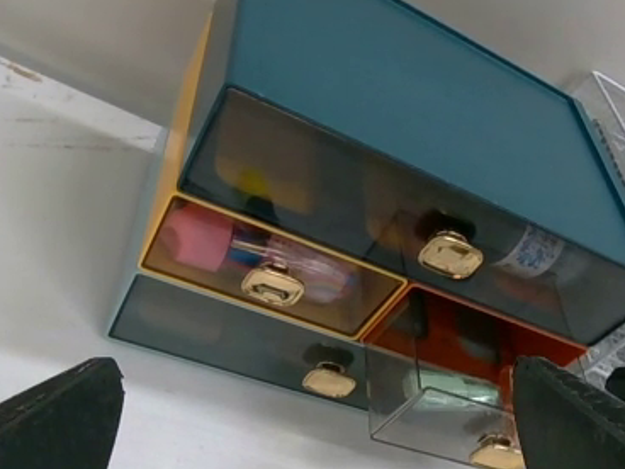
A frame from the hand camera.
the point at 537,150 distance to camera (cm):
49
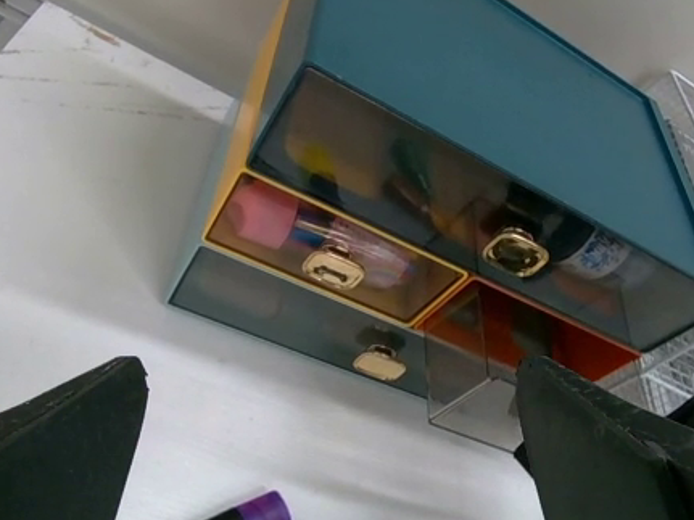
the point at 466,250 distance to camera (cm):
40
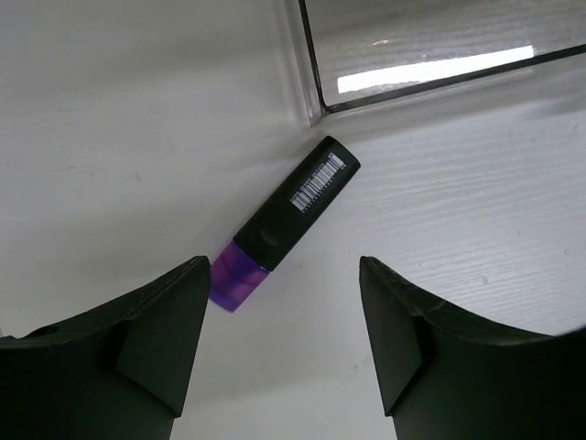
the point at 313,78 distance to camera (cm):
18
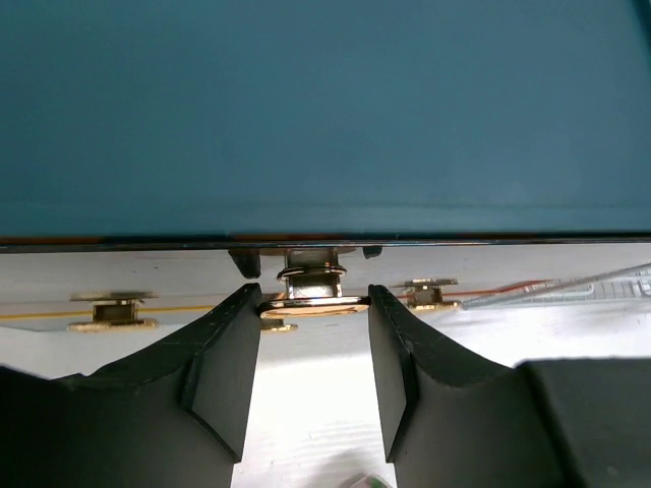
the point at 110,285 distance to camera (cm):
15
